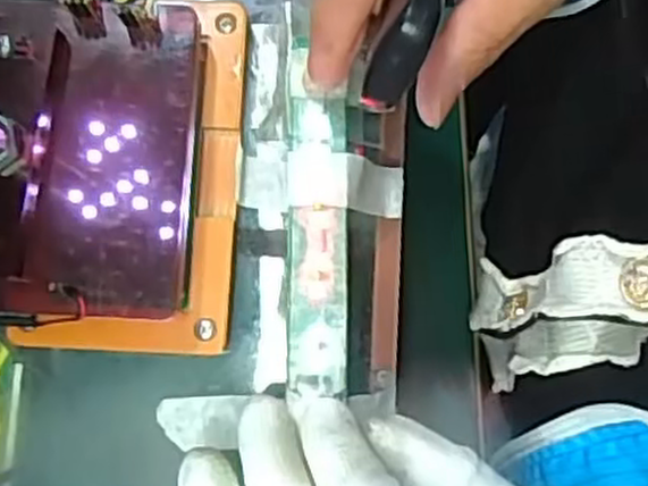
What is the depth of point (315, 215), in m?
0.277
